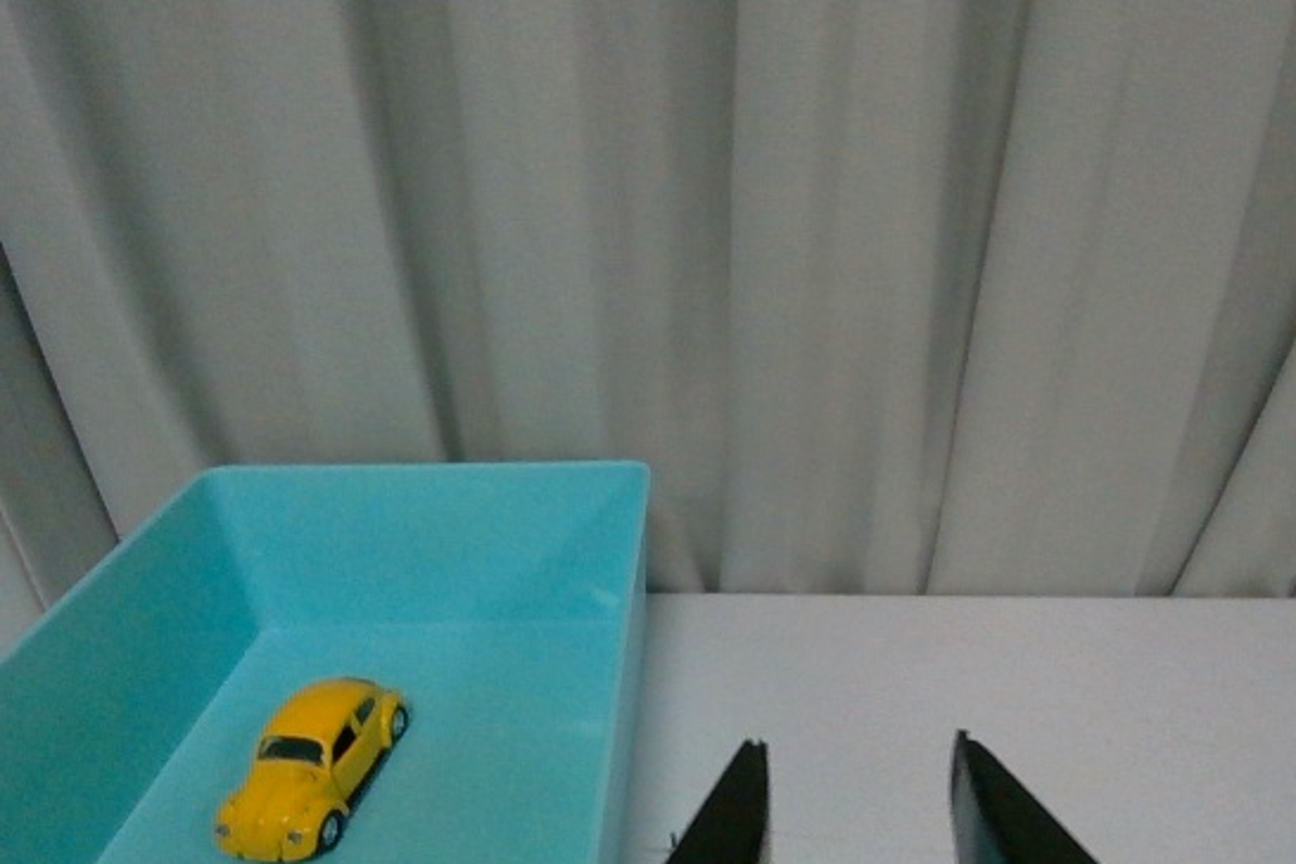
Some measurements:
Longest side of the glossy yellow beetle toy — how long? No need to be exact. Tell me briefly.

About 0.09 m, I think.

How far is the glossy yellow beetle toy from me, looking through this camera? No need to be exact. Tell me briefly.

Roughly 0.41 m from the viewpoint.

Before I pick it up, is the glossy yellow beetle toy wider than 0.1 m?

No.

